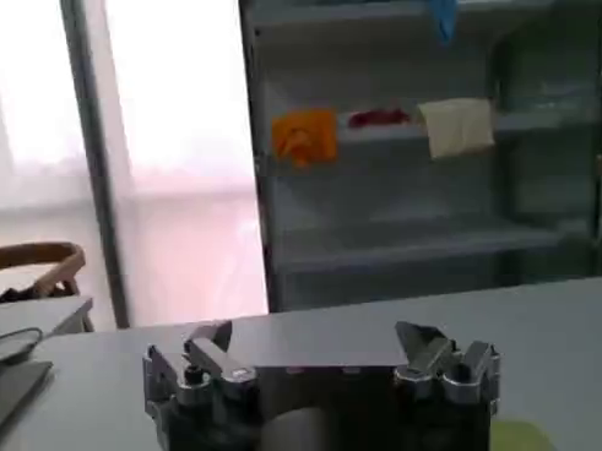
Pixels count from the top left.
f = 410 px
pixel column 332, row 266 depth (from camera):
1.2m
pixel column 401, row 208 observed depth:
1.6m
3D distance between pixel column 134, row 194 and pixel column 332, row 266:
1.0m
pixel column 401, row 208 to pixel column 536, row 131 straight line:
0.5m
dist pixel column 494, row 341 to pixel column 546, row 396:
0.1m
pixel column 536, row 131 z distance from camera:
1.4m
